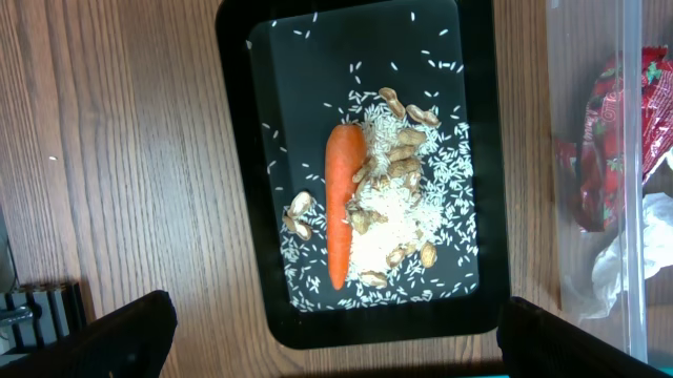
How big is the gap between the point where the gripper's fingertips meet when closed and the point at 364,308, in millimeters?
220

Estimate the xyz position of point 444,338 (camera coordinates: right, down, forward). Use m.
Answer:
(0.096, 0.133, 0.305)

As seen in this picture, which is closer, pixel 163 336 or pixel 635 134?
pixel 163 336

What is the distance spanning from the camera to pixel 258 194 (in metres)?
0.287

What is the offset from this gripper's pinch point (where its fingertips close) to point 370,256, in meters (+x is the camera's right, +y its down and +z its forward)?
(0.028, 0.021, 0.190)

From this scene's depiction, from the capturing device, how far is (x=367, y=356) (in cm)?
31.2

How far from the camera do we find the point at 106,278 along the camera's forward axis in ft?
1.029

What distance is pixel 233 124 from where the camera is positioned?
0.276m

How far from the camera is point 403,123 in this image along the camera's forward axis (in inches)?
10.73

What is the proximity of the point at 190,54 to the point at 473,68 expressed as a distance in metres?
0.227

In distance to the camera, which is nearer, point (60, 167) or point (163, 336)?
point (163, 336)

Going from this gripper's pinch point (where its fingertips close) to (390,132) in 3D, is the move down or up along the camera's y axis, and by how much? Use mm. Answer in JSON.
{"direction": "up", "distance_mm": 80}

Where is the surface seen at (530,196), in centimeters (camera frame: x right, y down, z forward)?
(15.9, 0.5, 28.1)

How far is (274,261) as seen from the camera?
0.297 m

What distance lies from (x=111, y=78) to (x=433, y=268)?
0.316 metres

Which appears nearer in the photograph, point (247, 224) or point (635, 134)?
point (635, 134)

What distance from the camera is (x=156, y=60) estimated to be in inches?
11.00

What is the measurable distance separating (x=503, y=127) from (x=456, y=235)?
96 millimetres

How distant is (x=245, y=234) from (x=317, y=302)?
0.288 feet

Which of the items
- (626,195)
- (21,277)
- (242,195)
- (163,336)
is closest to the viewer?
(163,336)

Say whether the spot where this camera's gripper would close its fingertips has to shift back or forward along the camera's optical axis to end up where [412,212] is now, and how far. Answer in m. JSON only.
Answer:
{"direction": "forward", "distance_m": 0.183}

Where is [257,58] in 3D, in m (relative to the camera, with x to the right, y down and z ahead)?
(-0.065, -0.106, 0.273)

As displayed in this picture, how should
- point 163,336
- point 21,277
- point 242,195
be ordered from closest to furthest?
point 163,336, point 242,195, point 21,277

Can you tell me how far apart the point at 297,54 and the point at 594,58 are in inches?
9.10

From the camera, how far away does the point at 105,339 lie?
68 millimetres

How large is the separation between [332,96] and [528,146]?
0.536 ft

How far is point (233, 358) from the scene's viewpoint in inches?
12.59
